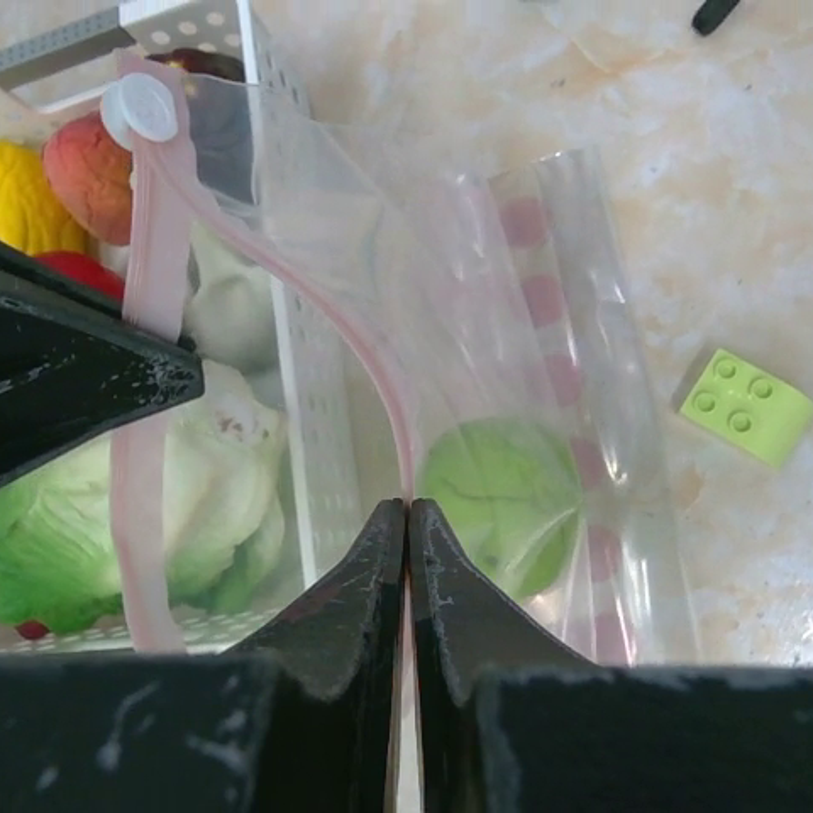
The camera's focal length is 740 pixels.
Operator: how far between the green block at (744, 405) and the cabbage at (31, 534)
Robot: 0.293 m
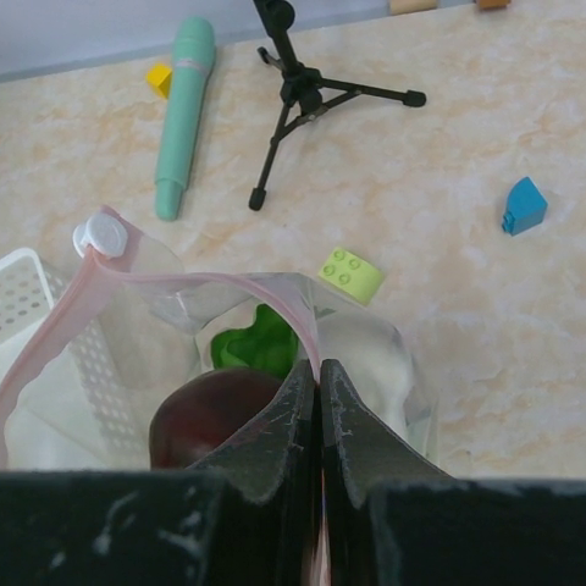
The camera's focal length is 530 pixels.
Operator: how far between the basket at (0, 302) and the blue block at (525, 202)
Robot: 0.476 m
